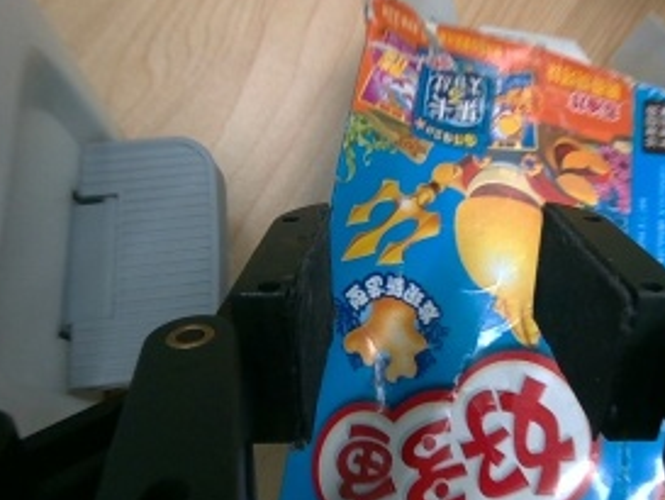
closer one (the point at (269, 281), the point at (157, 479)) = point at (157, 479)
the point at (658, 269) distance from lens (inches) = 3.0
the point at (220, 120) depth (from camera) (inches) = 7.7
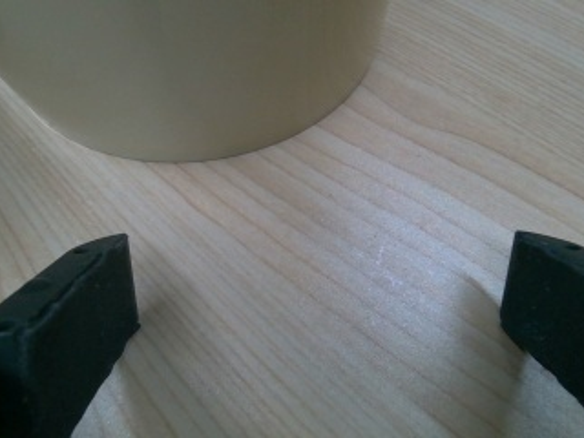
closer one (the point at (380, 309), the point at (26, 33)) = point at (26, 33)
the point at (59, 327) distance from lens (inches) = 2.2
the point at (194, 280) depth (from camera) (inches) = 4.0
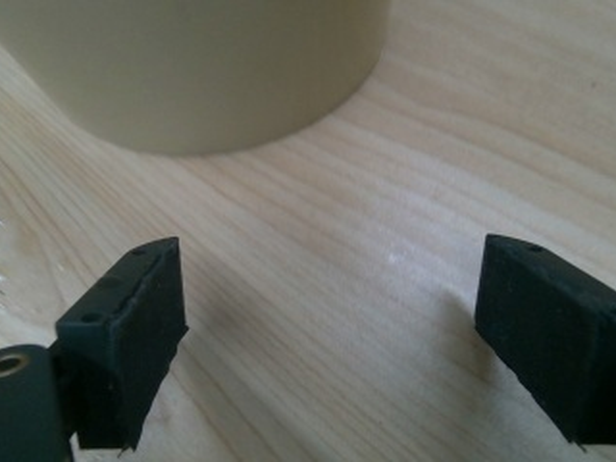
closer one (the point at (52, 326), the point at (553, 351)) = point at (553, 351)
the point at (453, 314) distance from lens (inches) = 4.2
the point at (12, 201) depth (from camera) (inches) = 4.9
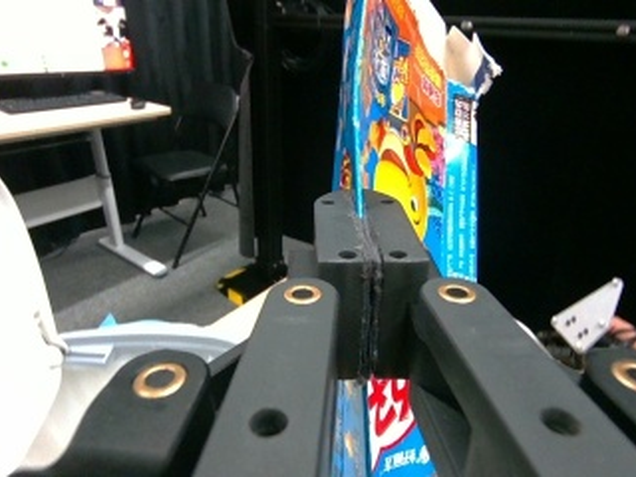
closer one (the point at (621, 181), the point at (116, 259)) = point at (621, 181)
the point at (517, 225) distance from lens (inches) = 42.9
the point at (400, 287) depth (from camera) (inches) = 3.4
